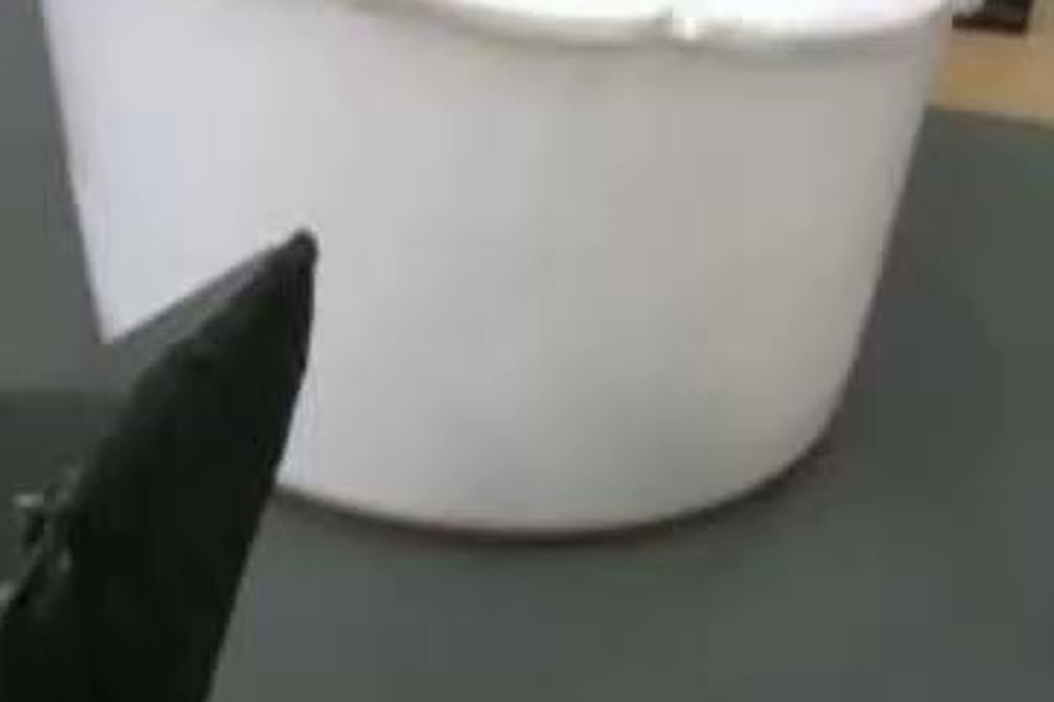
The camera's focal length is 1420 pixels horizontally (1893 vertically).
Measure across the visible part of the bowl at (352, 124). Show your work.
True size ≈ 18.3 cm
Edge pixels: (51, 60), (891, 240)
Apparent size = √((891 − 51)² + (240 − 60)²) = 859 px
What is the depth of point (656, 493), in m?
0.31
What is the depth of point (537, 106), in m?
0.26
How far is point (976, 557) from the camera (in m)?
0.33
